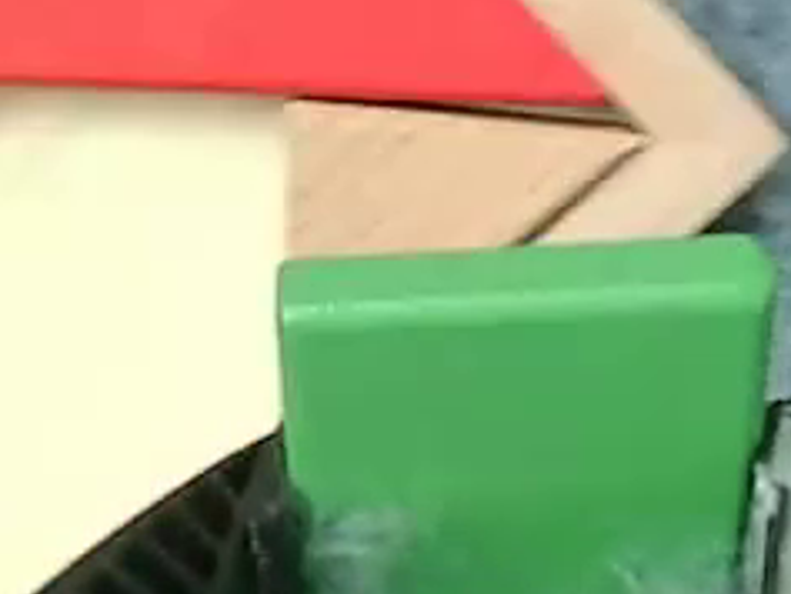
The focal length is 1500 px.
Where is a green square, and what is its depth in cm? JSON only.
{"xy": [518, 425], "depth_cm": 11.7}
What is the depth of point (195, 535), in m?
0.114
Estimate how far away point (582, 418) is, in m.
0.117
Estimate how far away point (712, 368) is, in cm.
11.4
